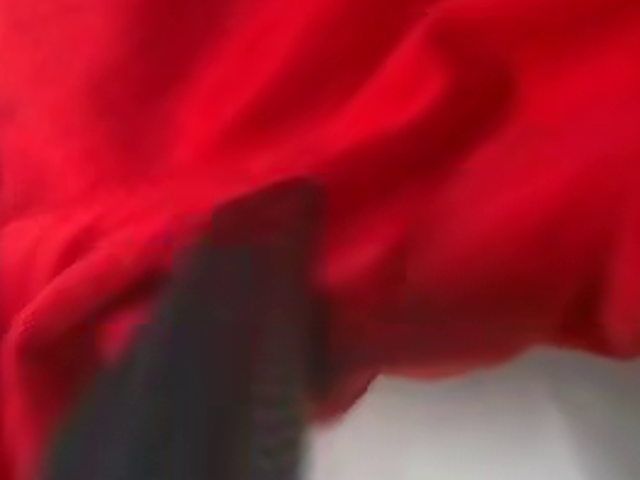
> Which is closer to where the photo was taken from, the point at (616, 210) or the point at (251, 47)?
point at (616, 210)
> How far into the scene is the point at (468, 242), counting from the camera? I need it in centimetres. Number only.
8.3
> At what distance from the camera does the point at (638, 144) appear? I need it in centimetres. Number only.
7.4
> Compute the depth of the point at (81, 447) in camera coordinates. I need it in centimetres. Number only.
6.7
> Report the point-to-point distance between the point at (81, 447) and the point at (400, 123). I need it in centimetres. Number only.
4.1
> What's the camera depth reading for the point at (400, 123)? I need it in centimetres. Number only.
8.9
